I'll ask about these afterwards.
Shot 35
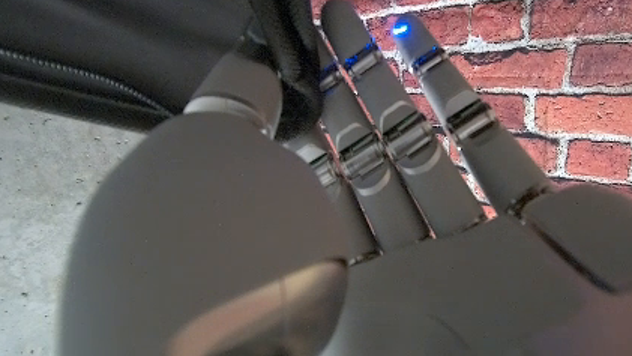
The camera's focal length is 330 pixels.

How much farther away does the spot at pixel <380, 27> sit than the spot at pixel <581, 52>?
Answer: 179 millimetres
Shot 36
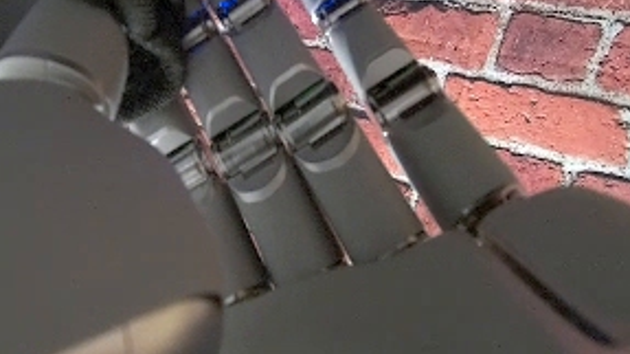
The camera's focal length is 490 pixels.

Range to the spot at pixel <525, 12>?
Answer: 514 millimetres
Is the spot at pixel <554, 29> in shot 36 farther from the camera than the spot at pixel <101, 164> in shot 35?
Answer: No
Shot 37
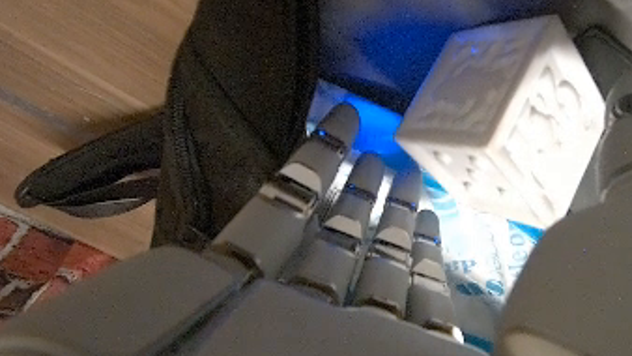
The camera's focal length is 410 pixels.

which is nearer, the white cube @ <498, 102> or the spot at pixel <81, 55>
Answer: The white cube @ <498, 102>
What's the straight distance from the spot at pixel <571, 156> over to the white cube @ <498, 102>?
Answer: 35 millimetres
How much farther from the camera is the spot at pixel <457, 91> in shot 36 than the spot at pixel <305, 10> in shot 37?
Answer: 418 millimetres
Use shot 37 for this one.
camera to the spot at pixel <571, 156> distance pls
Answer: 128 millimetres
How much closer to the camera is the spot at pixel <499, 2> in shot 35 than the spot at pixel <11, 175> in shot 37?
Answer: 127 millimetres
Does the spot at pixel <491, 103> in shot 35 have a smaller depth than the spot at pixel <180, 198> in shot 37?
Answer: No
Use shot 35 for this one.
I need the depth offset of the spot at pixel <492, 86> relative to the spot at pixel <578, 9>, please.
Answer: 115 millimetres
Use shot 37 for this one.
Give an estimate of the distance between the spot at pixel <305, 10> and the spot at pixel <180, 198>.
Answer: 117 millimetres
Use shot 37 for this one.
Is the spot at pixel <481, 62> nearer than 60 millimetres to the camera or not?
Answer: No
